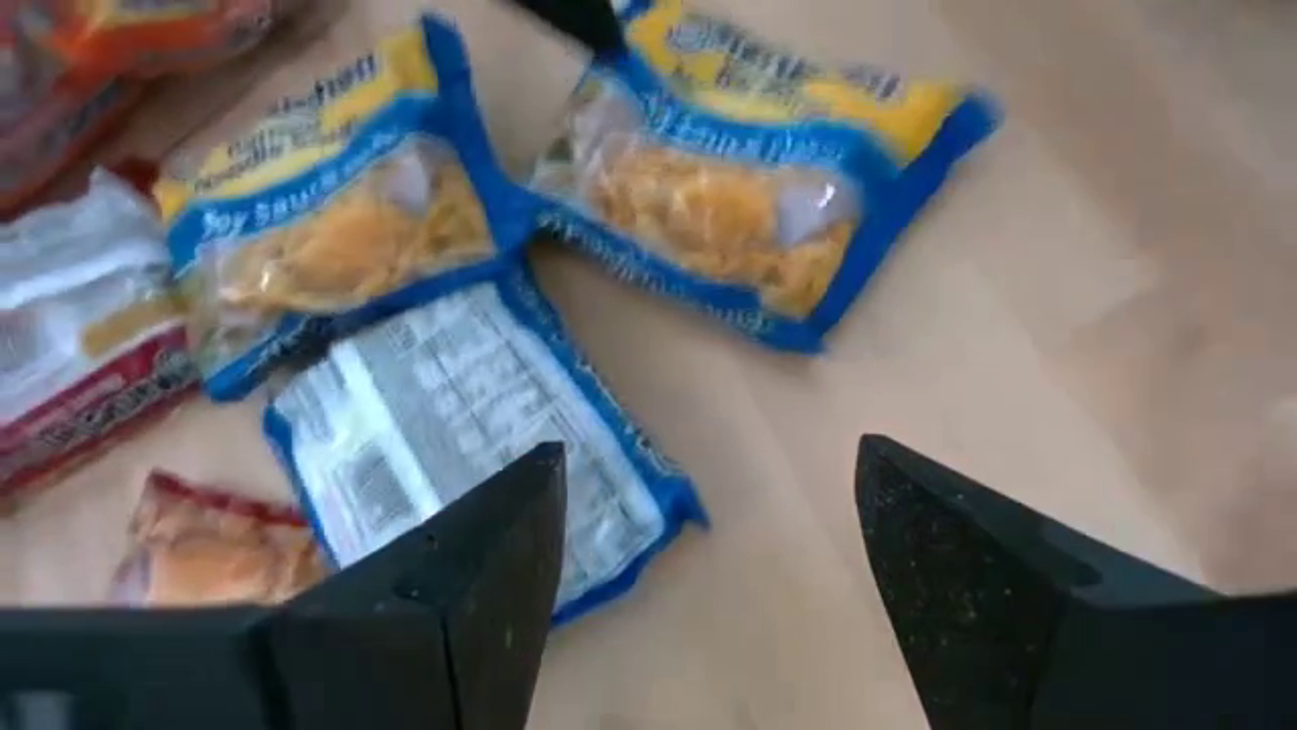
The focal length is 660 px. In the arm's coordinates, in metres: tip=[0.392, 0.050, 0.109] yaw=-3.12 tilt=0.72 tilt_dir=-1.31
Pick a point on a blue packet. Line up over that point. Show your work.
Blue packet: pixel (461, 384)
Where the gripper would land: (752, 539)
Gap right in the image: about -0.088 m
Gap up in the image: about 0.047 m
Image right, in the arm's axes = (cos(yaw), sin(yaw)) = (cos(-3.12), sin(-3.12)) = (-1.000, -0.022)
Image up, in the arm's axes = (-sin(yaw), cos(yaw)) = (0.022, -1.000)
Move = gap right * image right + gap up * image up = -0.088 * (-1.000, -0.022) + 0.047 * (0.022, -1.000) = (0.089, -0.045) m
Goal = tip + move = (0.392, 0.050) + (0.089, -0.045) = (0.481, 0.005) m
Length of the move = sqrt(0.089^2 + (-0.045)^2) = 0.100 m
Already lined up (within 0.02 m)? 0.100 >= 0.02, so no
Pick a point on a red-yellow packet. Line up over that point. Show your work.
Red-yellow packet: pixel (227, 550)
Where the gripper would land: (752, 539)
Gap right in the image: about -0.175 m
Gap up in the image: about -0.004 m
Image right, in the arm's axes = (cos(yaw), sin(yaw)) = (cos(-3.12), sin(-3.12)) = (-1.000, -0.022)
Image up, in the arm's axes = (-sin(yaw), cos(yaw)) = (0.022, -1.000)
Move = gap right * image right + gap up * image up = -0.175 * (-1.000, -0.022) + (-0.004) * (0.022, -1.000) = (0.175, 0.008) m
Goal = tip + move = (0.392, 0.050) + (0.175, 0.008) = (0.567, 0.058) m
Length of the move = sqrt(0.175^2 + 0.008^2) = 0.175 m
Already lined up (within 0.02 m)? 0.175 >= 0.02, so no
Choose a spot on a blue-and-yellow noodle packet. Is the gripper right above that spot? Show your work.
Blue-and-yellow noodle packet: pixel (744, 165)
Where the gripper would land: (752, 539)
Gap right in the image: about 0.007 m
Gap up in the image: about 0.116 m
Image right, in the arm's axes = (cos(yaw), sin(yaw)) = (cos(-3.12), sin(-3.12)) = (-1.000, -0.022)
Image up, in the arm's axes = (-sin(yaw), cos(yaw)) = (0.022, -1.000)
Move = gap right * image right + gap up * image up = 0.007 * (-1.000, -0.022) + 0.116 * (0.022, -1.000) = (-0.004, -0.116) m
Goal = tip + move = (0.392, 0.050) + (-0.004, -0.116) = (0.388, -0.066) m
Length of the move = sqrt((-0.004)^2 + (-0.116)^2) = 0.116 m
Lined up (within 0.02 m)? 0.116 >= 0.02, so no
